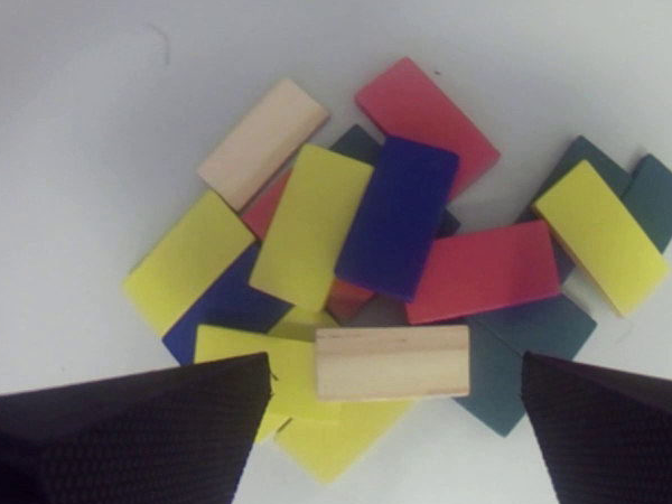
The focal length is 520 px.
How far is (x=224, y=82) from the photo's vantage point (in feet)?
0.517

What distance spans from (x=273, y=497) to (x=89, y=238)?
0.101 m

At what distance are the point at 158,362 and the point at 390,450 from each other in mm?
75

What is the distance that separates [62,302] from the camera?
0.157 m

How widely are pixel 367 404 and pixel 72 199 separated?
118 millimetres

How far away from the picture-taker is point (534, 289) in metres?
0.128

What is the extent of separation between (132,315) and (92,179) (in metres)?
0.048

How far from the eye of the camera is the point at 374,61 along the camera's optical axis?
15.2 cm

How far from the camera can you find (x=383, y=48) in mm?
152

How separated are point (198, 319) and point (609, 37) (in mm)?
160

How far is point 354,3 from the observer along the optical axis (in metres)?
0.156

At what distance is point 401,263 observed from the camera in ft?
0.418

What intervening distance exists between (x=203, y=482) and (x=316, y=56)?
0.126 m

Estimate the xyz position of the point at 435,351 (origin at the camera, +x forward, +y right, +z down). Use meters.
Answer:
(0.128, 0.025, 0.026)

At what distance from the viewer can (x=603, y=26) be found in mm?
145

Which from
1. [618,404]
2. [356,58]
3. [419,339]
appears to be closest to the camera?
[618,404]

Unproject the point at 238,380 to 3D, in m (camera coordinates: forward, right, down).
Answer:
(0.101, -0.020, 0.026)

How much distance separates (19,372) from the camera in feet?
0.515

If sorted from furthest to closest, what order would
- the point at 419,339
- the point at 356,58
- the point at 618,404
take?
the point at 356,58 > the point at 419,339 > the point at 618,404

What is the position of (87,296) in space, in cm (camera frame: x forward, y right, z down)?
(15.6, -8.3, 1.5)

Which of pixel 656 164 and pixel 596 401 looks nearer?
pixel 596 401

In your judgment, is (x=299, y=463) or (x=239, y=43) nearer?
(x=299, y=463)

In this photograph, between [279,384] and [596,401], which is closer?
[596,401]
